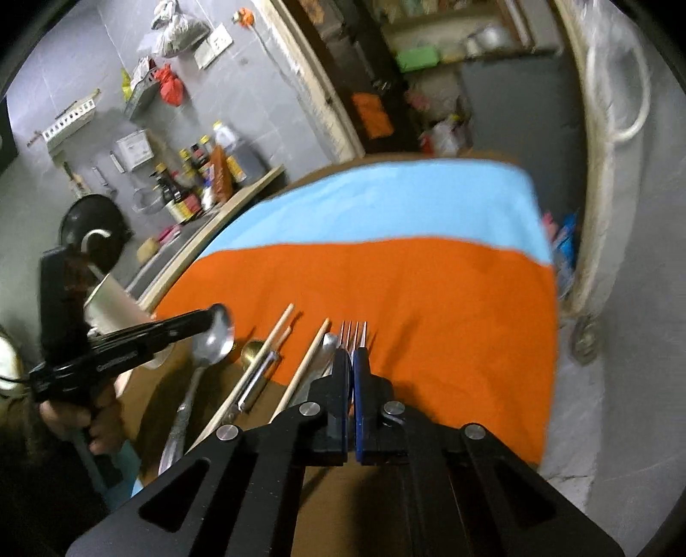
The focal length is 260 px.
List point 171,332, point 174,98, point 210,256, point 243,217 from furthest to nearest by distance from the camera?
point 174,98 > point 243,217 > point 210,256 > point 171,332

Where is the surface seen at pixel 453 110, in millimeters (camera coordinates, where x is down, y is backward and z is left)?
(-1183, -1338, -717)

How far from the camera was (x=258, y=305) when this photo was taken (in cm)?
24.5

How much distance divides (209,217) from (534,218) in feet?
2.626

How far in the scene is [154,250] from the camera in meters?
0.813

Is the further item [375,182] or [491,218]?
[375,182]

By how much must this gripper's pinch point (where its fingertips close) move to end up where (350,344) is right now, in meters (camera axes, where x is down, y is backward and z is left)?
(0.000, -0.043, -0.003)

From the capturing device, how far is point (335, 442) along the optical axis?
6.9cm

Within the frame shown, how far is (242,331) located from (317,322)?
0.261 ft

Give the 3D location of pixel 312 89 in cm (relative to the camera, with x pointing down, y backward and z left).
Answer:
(-53.3, -55.1, 8.6)

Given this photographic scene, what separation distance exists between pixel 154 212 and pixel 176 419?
3.403 feet

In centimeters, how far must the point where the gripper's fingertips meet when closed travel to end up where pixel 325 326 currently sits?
6.7

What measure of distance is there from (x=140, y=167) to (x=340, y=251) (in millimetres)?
1102

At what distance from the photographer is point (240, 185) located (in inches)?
30.80

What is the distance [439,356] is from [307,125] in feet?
2.390

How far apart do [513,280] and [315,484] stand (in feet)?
0.596

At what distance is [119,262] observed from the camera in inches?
29.70

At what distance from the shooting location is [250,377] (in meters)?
0.178

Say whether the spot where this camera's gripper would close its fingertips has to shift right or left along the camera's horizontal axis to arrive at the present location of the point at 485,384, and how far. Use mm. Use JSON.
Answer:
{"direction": "right", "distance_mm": 74}

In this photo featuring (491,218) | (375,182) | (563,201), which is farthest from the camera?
(563,201)

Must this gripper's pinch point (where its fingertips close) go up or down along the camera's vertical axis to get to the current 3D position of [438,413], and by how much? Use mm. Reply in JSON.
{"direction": "down", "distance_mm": 28}

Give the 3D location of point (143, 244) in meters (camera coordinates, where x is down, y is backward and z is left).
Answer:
(-0.175, -0.791, 0.780)

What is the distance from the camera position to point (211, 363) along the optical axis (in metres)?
0.204

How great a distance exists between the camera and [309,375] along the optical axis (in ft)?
0.558

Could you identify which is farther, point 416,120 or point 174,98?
point 416,120

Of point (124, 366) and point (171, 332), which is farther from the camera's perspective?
point (171, 332)

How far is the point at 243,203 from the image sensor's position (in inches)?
26.66
